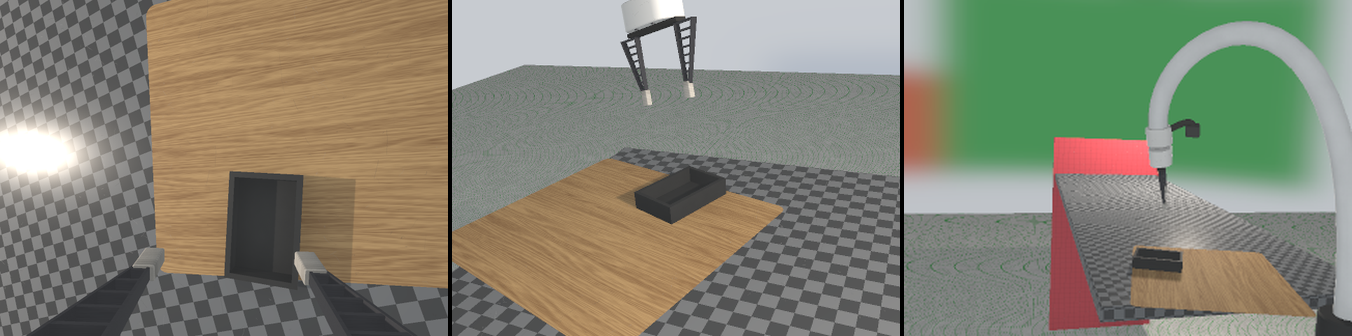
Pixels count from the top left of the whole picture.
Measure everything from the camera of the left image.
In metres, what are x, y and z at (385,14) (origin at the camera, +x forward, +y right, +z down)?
(0.270, 0.159, -0.152)

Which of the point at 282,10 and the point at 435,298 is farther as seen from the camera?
the point at 282,10

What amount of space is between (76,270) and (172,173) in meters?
0.197

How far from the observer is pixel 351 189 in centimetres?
27.6

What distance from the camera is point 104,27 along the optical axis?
0.369 meters

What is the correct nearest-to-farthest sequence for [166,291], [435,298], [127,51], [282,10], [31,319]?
[435,298] → [282,10] → [166,291] → [127,51] → [31,319]

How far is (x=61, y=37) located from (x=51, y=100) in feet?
0.294

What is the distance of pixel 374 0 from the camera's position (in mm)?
273

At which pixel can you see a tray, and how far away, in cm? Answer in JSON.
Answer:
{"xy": [263, 228], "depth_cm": 29.8}

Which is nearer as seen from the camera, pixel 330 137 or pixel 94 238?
pixel 330 137

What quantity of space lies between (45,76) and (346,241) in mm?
453

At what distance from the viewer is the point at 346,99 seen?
279mm

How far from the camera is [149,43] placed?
0.348m

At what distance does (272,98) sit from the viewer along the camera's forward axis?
30.1cm

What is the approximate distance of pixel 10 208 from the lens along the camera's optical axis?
41.3cm

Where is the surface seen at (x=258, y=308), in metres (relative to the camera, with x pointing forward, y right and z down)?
(0.301, 0.038, 0.155)

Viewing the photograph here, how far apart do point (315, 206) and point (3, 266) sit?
46.2 cm

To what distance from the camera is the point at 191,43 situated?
33.0 cm
